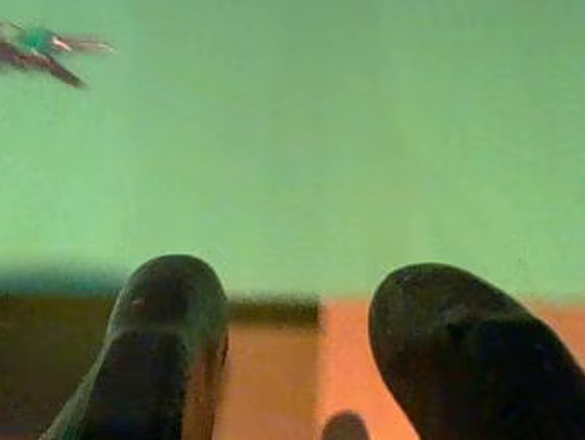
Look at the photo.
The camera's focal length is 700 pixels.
(1) Is it more than 200 mm from the camera to the keys at (31, 45)?
(A) No
(B) Yes
Solution: (B) Yes
(2) Is it more than 100 mm from the camera to the point at (409, 72)?
(A) Yes
(B) No
Solution: (A) Yes
(3) Is it more than 200 mm from the camera to the point at (55, 40)?
(A) Yes
(B) No
Solution: (A) Yes
(4) Is it more than 50 mm from the camera to the point at (435, 307)?
(A) No
(B) Yes
Solution: (B) Yes
(5) Is it more than 400 mm from the camera to the point at (399, 103)?
(A) Yes
(B) No
Solution: (B) No
(6) Is it more than 50 mm from the camera to the point at (146, 273)?
(A) Yes
(B) No
Solution: (A) Yes
(7) What's the distance from my viewpoint to the point at (45, 19)?
(A) 80 mm
(B) 125 mm
(C) 305 mm
(D) 195 mm
Solution: (C) 305 mm
(8) Depth to the point at (517, 185), please.
(A) 396 mm
(B) 237 mm
Solution: (B) 237 mm
